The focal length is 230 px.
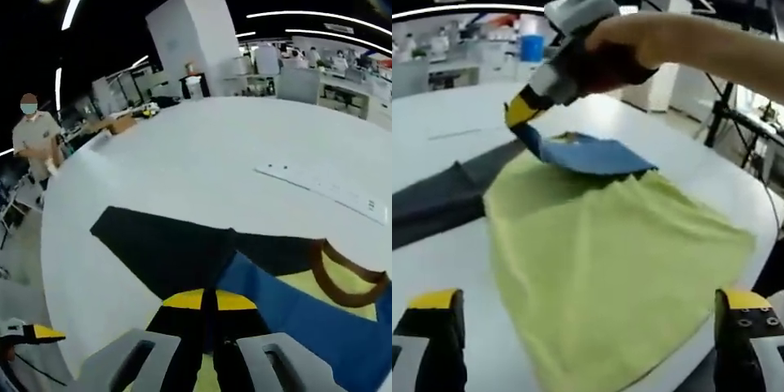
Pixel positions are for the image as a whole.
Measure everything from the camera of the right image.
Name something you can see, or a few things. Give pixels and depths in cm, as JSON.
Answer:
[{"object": "strip", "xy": [407, 211], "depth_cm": 23.0}]

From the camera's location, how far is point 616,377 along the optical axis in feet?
0.457

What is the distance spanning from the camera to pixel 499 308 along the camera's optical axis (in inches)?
6.87

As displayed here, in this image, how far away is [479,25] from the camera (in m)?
4.228

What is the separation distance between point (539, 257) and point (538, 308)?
0.193 feet

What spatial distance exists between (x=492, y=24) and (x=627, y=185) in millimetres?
6620

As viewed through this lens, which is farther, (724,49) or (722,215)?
(722,215)

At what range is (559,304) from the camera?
0.189 meters

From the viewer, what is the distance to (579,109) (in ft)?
2.290

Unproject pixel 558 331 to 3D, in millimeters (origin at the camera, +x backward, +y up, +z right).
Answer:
(-168, -115, -25)

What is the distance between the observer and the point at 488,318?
6.42 inches

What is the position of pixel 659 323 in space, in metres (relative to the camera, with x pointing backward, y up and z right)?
(-0.185, -0.122, 0.068)

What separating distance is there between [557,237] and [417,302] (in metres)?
0.185

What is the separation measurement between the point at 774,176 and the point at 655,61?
2.018 m

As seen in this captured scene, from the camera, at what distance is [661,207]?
33.8 centimetres

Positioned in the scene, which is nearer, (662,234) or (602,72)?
(602,72)

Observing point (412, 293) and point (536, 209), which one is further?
point (536, 209)

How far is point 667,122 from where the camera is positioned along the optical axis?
372.0cm
